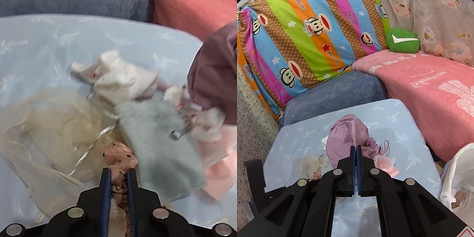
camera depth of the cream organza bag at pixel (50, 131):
7.6 in
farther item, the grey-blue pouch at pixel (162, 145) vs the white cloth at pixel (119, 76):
the white cloth
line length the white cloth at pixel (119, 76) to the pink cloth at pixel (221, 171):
5.9 in
